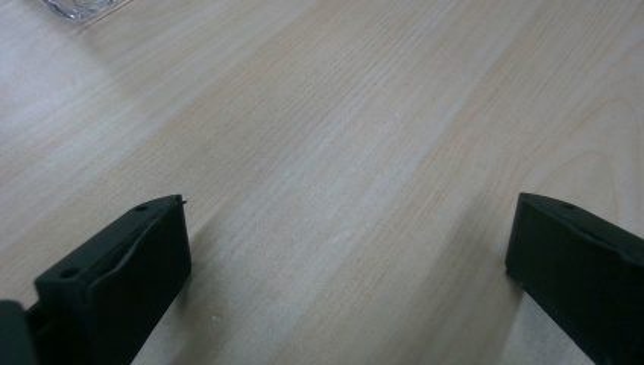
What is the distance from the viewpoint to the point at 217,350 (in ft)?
0.299

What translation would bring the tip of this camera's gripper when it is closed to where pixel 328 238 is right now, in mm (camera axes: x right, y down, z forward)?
(-7, 10, -7)

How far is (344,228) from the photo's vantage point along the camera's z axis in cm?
10.8

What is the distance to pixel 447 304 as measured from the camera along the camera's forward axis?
97 mm

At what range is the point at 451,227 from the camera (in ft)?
0.355

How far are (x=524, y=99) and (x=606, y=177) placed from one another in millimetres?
41

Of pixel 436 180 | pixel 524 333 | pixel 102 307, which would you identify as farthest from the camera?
pixel 436 180

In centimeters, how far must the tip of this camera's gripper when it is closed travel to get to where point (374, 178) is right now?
1.3

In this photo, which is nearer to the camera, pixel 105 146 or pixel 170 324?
pixel 170 324

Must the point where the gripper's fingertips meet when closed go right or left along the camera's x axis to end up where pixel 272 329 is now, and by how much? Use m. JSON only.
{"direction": "left", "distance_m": 0.024}

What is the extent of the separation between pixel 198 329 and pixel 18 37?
0.155m

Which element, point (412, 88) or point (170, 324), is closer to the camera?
point (170, 324)

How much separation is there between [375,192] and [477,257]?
0.038m

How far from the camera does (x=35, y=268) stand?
0.331ft

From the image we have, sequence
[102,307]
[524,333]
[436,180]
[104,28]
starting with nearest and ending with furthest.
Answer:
[102,307] < [524,333] < [436,180] < [104,28]

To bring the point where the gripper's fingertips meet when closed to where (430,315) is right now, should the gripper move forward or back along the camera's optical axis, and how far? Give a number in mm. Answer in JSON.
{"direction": "back", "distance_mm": 18}

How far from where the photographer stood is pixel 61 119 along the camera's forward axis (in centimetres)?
12.6

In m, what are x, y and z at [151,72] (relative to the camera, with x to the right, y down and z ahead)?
(-0.072, -0.046, 0.138)

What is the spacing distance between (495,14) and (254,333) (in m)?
0.173

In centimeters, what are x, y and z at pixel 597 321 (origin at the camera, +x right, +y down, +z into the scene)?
(5.4, 2.7, 6.4)

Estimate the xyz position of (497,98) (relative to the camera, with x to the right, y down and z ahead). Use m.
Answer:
(0.071, -0.034, 0.133)

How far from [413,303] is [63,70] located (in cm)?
16.4

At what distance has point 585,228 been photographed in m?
0.067

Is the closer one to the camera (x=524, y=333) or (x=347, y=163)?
(x=524, y=333)

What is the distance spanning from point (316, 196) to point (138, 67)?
3.79 inches

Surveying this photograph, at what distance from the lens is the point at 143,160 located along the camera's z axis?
0.118 meters

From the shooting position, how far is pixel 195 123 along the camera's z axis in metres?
0.126
